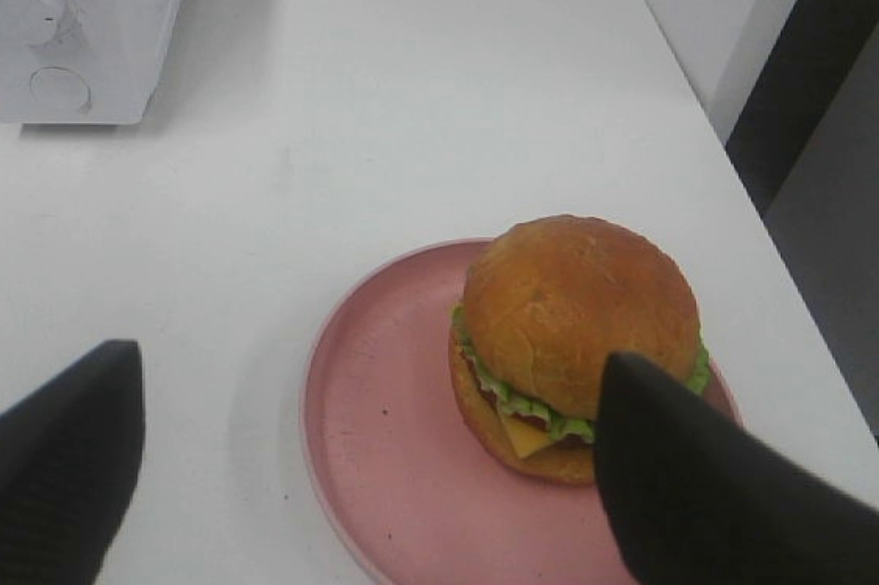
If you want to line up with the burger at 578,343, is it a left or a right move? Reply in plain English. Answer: To grasp the burger at 578,343, the jaws have to slide right.
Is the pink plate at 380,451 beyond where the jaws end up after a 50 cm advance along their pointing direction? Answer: No.
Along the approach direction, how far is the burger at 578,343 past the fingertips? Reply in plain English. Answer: Moving straight along its axis, the tool tip reaches the level of the burger at 578,343 after 16.9 cm.
